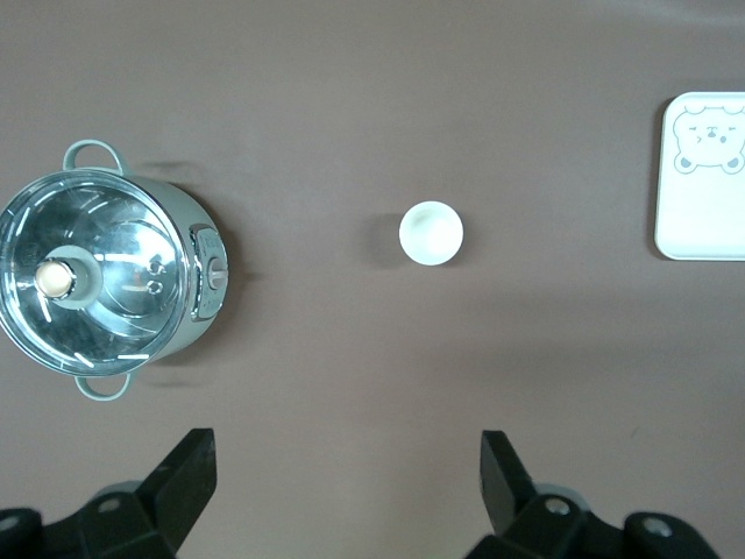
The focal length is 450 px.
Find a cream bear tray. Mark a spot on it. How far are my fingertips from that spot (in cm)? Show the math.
Where the fingertips would meet: at (347, 455), depth ≈ 16.4 cm
Cream bear tray: at (702, 160), depth ≈ 60.4 cm
Ahead = object depth - fingertip depth = 60.4 - 16.4 = 44.0 cm
Right of the fingertips ≈ 45.1 cm
Down from the fingertips ≈ -23.0 cm
Distance = sqrt(ahead^2 + right^2 + down^2) = sqrt(44.0^2 + 45.1^2 + (-23.0)^2) = 67.1 cm
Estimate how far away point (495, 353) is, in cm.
64.4
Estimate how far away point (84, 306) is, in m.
0.495
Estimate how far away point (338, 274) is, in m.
0.642
